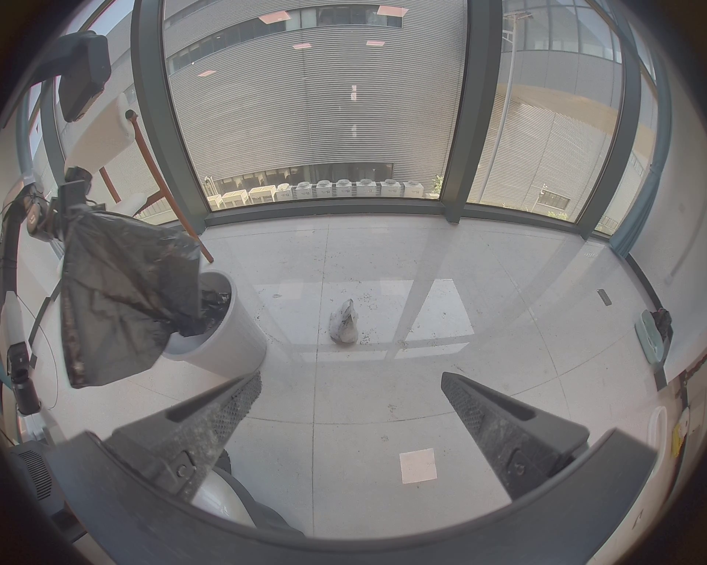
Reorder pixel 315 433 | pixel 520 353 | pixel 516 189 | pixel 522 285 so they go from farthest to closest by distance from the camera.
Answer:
1. pixel 516 189
2. pixel 522 285
3. pixel 520 353
4. pixel 315 433

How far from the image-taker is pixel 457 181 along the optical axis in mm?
822

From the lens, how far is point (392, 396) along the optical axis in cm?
44.3

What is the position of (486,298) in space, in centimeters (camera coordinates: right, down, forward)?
(50.7, 6.0, 63.2)

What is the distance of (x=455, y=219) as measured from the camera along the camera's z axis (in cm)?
94.9

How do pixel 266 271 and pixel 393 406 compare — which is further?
pixel 266 271

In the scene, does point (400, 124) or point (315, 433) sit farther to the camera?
point (400, 124)

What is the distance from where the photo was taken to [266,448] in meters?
0.353

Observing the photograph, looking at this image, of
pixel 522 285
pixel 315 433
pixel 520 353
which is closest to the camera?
pixel 315 433

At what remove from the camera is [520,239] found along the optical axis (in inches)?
35.22

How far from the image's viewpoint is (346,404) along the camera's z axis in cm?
43.5

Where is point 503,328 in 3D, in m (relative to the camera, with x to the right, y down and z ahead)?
(0.523, 0.158, 0.546)

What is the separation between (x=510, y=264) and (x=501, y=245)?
0.503ft

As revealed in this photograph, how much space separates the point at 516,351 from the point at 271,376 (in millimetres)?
768

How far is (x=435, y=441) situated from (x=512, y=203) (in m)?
1.457

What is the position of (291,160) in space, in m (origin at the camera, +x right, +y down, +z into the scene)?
(-0.316, -0.638, 0.874)

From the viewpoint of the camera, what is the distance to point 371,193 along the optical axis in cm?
102.7

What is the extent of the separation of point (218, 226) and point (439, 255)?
48.73 inches

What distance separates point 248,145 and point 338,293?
90.3 centimetres

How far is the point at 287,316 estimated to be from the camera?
60.5 centimetres

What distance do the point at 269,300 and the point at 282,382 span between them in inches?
11.60

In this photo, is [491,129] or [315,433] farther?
[491,129]

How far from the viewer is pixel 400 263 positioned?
75.9cm
